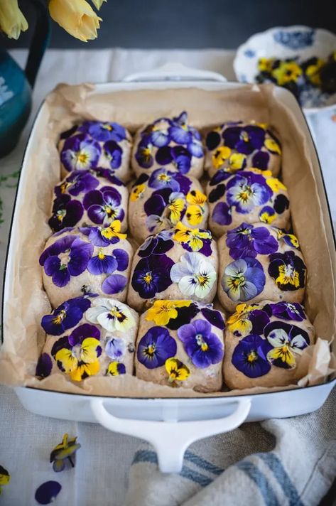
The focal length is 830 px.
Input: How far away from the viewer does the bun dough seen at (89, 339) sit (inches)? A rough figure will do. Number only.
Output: 27
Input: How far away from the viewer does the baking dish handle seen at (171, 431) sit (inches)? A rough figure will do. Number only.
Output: 25
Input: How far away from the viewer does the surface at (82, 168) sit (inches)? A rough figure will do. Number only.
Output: 33
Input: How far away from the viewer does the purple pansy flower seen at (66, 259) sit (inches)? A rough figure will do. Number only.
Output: 29
